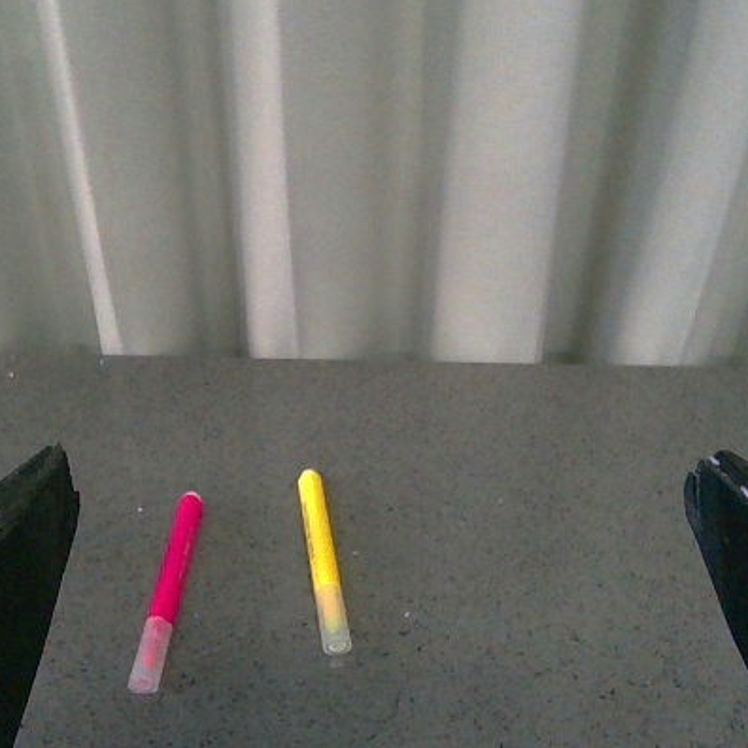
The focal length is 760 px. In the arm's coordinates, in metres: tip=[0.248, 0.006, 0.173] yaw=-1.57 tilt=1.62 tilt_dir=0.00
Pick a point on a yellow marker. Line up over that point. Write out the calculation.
Yellow marker: at (327, 578)
Spot straight below the gripper: below the image
Gap right in the image ≈ -0.004 m
Gap up in the image ≈ 0.233 m
Image right, in the arm's axes = (cos(yaw), sin(yaw)) = (cos(-1.57), sin(-1.57)) = (0.001, -1.000)
Image up, in the arm's axes = (-sin(yaw), cos(yaw)) = (1.000, 0.001)
Move = gap right * image right + gap up * image up = -0.004 * (0.001, -1.000) + 0.233 * (1.000, 0.001) = (0.233, 0.004) m
New position = tip + move = (0.248, 0.006) + (0.233, 0.004) = (0.481, 0.010) m
Length of the move = sqrt(0.233^2 + 0.004^2) = 0.233 m
Lined up before moving (within 0.02 m)? 0.233 >= 0.02, so no
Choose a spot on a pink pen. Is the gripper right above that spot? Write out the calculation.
Pink pen: at (170, 582)
Spot straight below the gripper: below the image
Gap right in the image ≈ -0.094 m
Gap up in the image ≈ 0.231 m
Image right, in the arm's axes = (cos(yaw), sin(yaw)) = (cos(-1.57), sin(-1.57)) = (0.001, -1.000)
Image up, in the arm's axes = (-sin(yaw), cos(yaw)) = (1.000, 0.001)
Move = gap right * image right + gap up * image up = -0.094 * (0.001, -1.000) + 0.231 * (1.000, 0.001) = (0.231, 0.094) m
New position = tip + move = (0.248, 0.006) + (0.231, 0.094) = (0.479, 0.100) m
Length of the move = sqrt(0.231^2 + 0.094^2) = 0.249 m
Lined up (within 0.02 m)? 0.249 >= 0.02, so no
